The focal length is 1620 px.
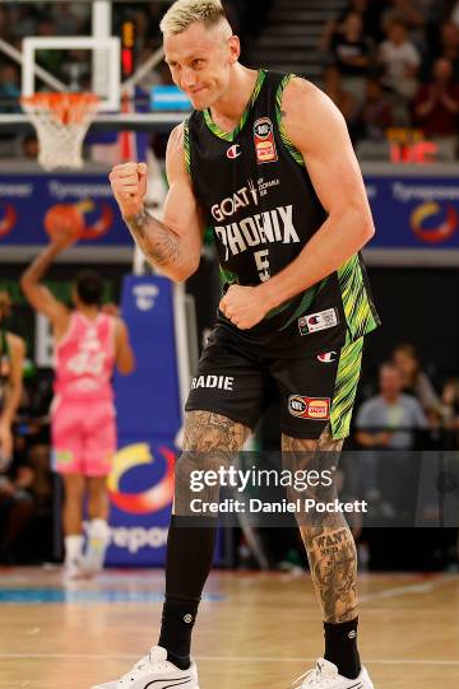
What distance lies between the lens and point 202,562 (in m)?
5.21

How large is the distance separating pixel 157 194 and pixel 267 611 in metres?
4.41

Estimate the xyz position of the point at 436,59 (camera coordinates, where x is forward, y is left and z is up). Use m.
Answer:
(18.54, -2.37, 3.27)

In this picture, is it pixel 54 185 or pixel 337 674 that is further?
pixel 54 185

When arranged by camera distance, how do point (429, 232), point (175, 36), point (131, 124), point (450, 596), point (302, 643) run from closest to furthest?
1. point (175, 36)
2. point (302, 643)
3. point (450, 596)
4. point (131, 124)
5. point (429, 232)

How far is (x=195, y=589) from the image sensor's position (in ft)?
17.0

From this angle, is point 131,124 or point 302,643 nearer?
point 302,643

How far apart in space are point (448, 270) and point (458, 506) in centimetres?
738

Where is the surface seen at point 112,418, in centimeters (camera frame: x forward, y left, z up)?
(1197, 86, -55)

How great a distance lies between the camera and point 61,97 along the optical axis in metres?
12.5

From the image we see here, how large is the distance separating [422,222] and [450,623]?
7.10m

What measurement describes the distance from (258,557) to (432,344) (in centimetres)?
489

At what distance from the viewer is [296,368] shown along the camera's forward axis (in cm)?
532

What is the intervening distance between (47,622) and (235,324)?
12.2ft

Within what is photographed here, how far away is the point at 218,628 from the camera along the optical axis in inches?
322

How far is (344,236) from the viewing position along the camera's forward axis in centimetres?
514

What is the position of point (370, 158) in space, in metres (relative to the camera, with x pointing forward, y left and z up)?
(16.17, -1.41, 1.86)

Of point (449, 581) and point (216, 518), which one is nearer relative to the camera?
point (216, 518)

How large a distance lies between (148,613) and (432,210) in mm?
7057

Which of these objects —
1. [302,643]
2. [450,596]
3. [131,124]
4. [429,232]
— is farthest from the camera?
[429,232]

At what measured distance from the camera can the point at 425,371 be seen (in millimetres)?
16414

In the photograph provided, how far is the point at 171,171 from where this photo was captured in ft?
18.0

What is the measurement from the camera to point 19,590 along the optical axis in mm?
10553
